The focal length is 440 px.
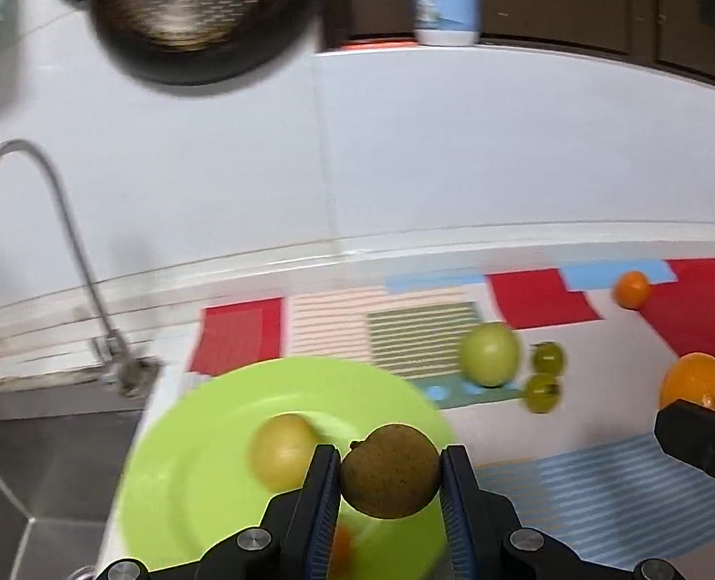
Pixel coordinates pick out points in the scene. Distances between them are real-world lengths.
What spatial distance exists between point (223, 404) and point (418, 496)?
24.3 cm

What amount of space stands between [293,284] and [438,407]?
0.206 metres

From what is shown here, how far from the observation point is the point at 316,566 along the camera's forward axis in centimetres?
7.4

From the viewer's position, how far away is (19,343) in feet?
1.473

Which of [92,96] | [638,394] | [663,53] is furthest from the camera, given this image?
[663,53]

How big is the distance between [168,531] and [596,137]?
1.707ft

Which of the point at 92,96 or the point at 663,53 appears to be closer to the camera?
the point at 92,96

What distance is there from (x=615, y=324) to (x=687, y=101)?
29.7cm

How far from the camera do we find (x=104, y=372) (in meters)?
0.353

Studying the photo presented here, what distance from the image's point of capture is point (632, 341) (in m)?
0.354

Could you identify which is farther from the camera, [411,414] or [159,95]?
[159,95]

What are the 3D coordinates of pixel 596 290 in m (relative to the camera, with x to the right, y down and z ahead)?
(0.257, -0.005, 0.425)

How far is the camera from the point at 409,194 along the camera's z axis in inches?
16.93

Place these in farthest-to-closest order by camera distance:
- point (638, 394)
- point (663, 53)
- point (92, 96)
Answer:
point (663, 53) → point (92, 96) → point (638, 394)

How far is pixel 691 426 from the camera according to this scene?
0.102m

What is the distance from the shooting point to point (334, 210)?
0.434 m

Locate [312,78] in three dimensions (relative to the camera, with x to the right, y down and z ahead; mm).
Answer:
(-43, -194, 366)

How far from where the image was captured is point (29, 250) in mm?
413

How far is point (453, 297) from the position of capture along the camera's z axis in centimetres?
43.0

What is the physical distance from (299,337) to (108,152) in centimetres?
27.4

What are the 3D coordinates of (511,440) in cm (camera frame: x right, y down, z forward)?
(10.5, 10.2, 27.5)

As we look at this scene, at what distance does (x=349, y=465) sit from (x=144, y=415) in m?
0.328
